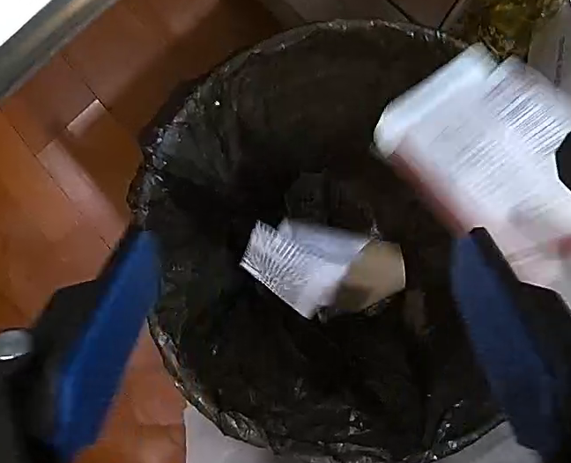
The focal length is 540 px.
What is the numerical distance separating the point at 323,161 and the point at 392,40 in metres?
0.170

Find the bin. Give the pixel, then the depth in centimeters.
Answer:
(307, 424), 31.3 centimeters

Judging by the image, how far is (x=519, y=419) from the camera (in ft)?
0.226

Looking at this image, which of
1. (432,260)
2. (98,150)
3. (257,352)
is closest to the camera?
(257,352)

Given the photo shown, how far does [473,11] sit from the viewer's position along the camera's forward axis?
76.6cm

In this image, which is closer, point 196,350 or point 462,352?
point 196,350

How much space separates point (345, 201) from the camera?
19.63 inches

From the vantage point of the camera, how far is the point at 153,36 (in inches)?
31.96

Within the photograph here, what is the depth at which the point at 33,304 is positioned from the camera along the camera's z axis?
77.5 cm

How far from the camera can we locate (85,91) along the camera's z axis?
2.641 ft

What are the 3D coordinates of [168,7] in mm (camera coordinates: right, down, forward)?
(-195, -359, 815)

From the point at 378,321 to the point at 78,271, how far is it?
0.497 m

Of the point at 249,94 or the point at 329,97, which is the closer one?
the point at 249,94

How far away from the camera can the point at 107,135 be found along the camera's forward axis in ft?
2.634

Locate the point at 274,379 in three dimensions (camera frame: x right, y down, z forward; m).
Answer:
(-0.008, 0.100, 0.353)

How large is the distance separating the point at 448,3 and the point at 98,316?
44.5 centimetres

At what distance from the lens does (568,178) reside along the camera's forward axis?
0.134 m

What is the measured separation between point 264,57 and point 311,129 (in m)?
0.113
